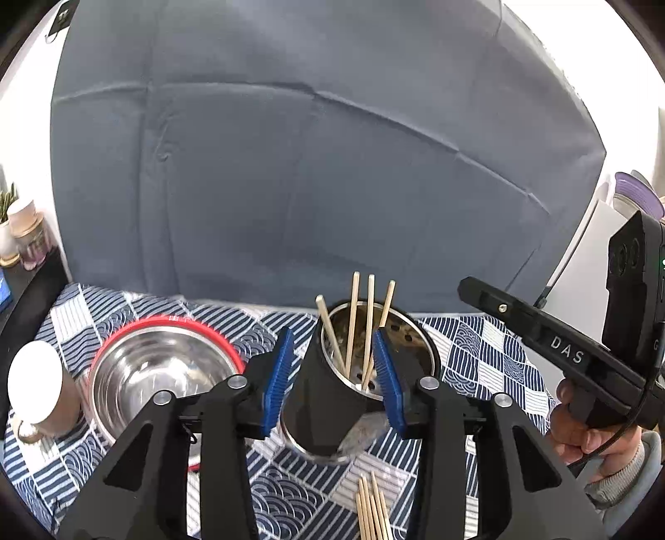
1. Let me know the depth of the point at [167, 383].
22.7 cm
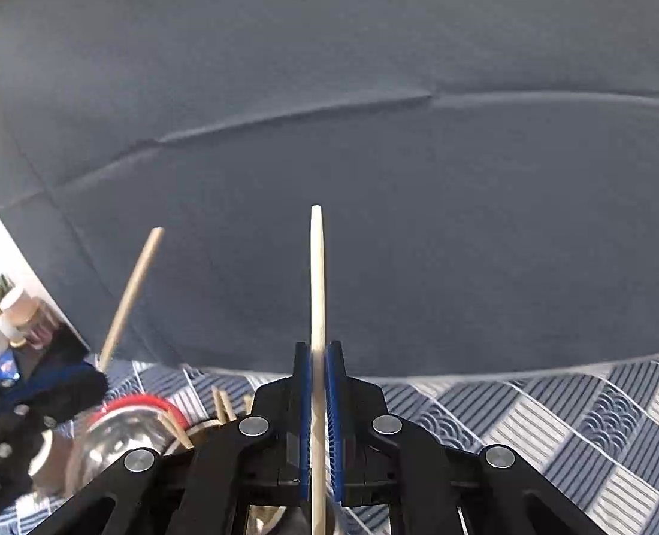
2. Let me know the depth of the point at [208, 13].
19.3 cm
